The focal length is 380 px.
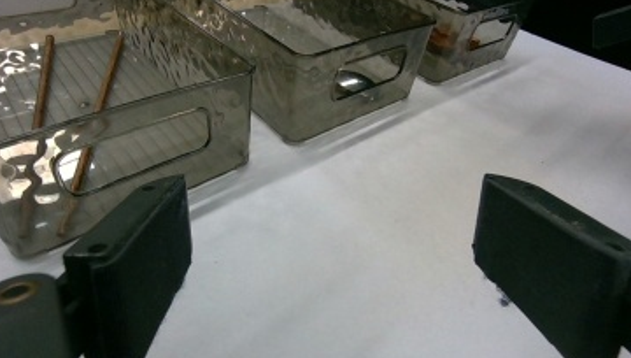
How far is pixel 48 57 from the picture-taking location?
1.087ft

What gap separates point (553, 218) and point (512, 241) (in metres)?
0.012

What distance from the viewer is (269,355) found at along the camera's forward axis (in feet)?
0.593

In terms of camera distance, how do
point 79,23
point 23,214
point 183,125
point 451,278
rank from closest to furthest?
point 23,214, point 451,278, point 183,125, point 79,23

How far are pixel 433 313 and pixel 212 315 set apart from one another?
4.60 inches

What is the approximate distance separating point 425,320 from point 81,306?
0.589 ft

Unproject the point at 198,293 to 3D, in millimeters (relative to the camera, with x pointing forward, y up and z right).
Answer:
(198, -60, -61)

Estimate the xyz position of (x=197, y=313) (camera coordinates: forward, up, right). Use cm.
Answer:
(19.1, -6.8, -6.0)

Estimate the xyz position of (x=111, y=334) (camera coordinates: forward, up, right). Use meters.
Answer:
(0.066, -0.027, -0.036)

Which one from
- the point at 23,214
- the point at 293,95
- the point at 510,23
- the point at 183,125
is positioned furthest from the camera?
the point at 510,23

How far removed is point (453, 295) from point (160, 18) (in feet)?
0.968

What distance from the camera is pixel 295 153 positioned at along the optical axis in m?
0.291

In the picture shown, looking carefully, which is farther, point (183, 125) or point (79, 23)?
point (79, 23)

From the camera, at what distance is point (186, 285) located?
0.201 meters

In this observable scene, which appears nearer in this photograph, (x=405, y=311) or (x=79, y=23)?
(x=405, y=311)

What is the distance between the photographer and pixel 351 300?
0.680 feet

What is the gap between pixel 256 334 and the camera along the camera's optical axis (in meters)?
0.187

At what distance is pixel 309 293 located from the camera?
0.679ft

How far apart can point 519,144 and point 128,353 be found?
1.156ft

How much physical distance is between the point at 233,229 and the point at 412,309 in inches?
4.42

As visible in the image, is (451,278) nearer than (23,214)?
No

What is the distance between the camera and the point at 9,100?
0.949ft

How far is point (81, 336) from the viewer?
0.210 ft
